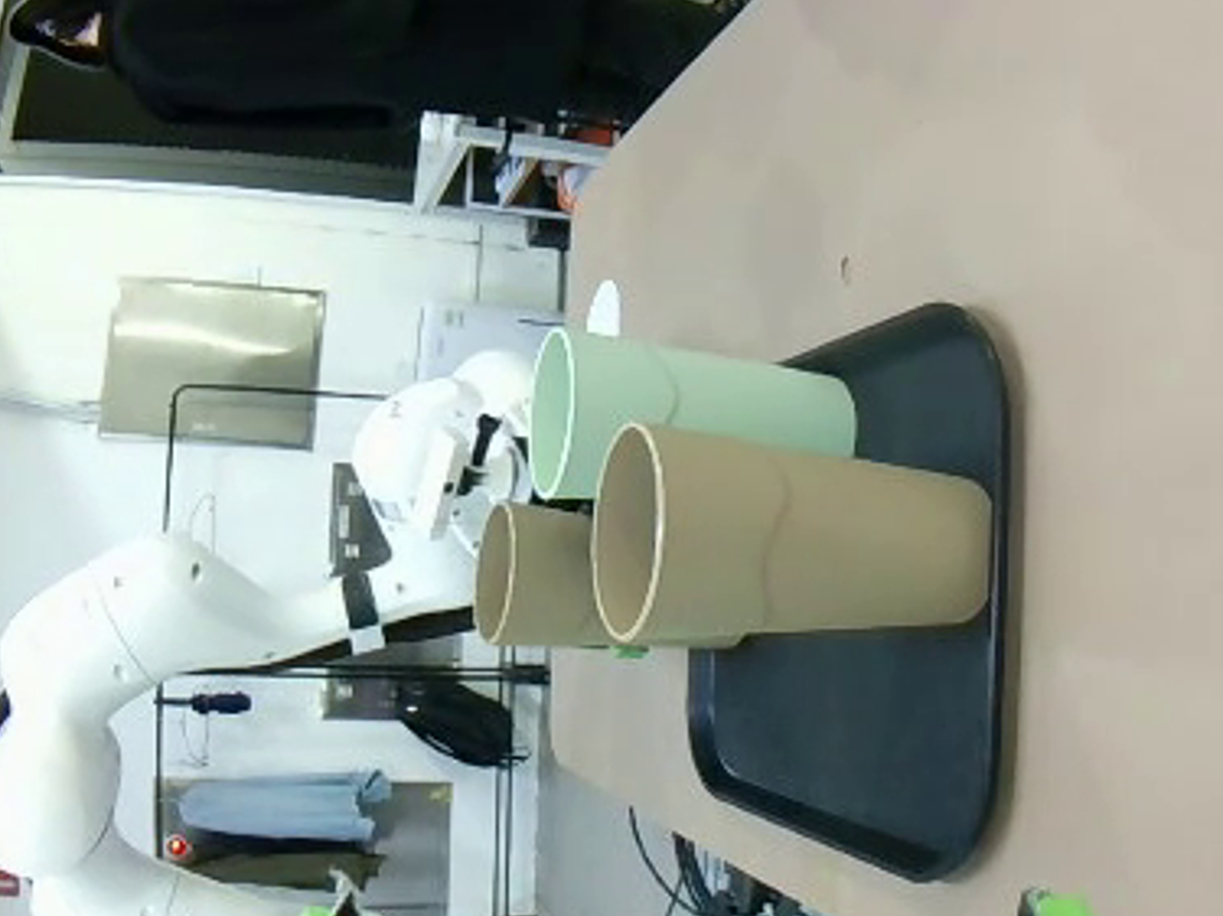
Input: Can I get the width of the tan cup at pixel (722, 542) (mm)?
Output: 69 millimeters.
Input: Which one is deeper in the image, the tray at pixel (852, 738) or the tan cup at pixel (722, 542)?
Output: The tray.
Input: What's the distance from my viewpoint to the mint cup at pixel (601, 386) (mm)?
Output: 546 millimeters.
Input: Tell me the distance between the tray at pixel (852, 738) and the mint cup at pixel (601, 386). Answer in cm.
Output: 22.1 centimeters.
